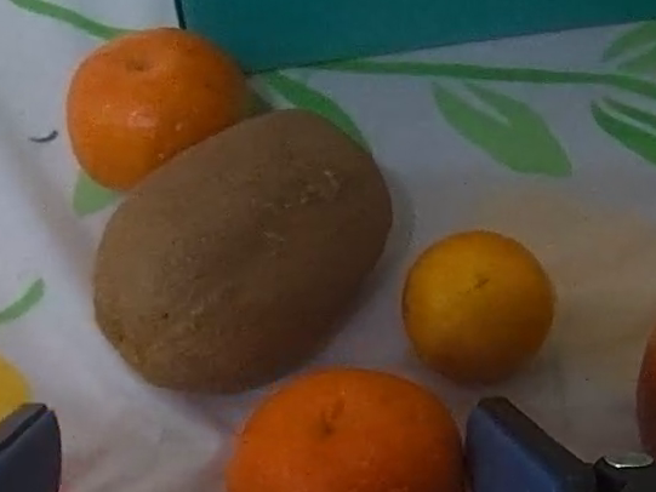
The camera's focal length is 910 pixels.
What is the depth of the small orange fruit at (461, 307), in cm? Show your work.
True size ≈ 3.1 cm
Opposite edges: (401, 307), (553, 307)
Apparent size = 553 − 401 = 152 px
Distance = focal length × true size ÷ apparent size = 910 × 3.1 ÷ 152 = 18.6 cm
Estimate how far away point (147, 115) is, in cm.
20.2
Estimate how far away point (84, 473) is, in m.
0.177
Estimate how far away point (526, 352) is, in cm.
17.6
